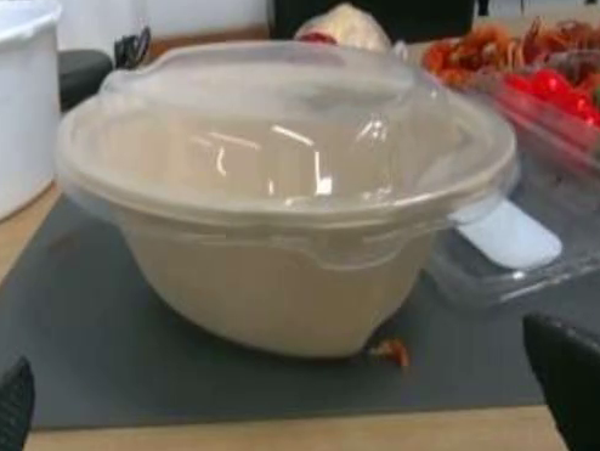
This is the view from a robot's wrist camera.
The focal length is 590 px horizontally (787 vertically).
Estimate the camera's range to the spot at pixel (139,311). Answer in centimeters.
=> 28.9 cm or so.
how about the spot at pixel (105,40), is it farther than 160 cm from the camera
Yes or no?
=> No
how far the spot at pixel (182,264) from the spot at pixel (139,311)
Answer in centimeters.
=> I'd say 7.0 cm.
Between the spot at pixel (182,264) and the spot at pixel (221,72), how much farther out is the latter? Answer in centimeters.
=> It's 8.5 cm deeper.
